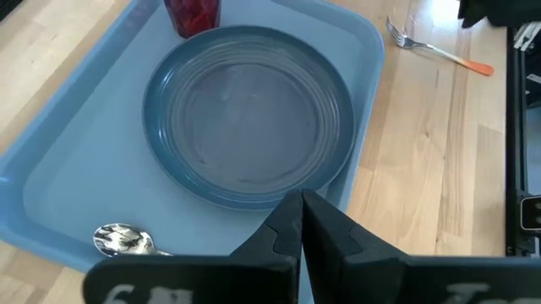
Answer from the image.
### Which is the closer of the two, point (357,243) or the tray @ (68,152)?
point (357,243)

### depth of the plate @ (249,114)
13.6 inches

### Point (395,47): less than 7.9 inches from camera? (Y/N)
N

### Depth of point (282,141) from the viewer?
13.3 inches

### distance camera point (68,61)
13.3 inches

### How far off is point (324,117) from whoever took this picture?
13.8 inches

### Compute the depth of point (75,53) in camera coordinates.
13.5 inches

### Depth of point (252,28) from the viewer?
14.2 inches

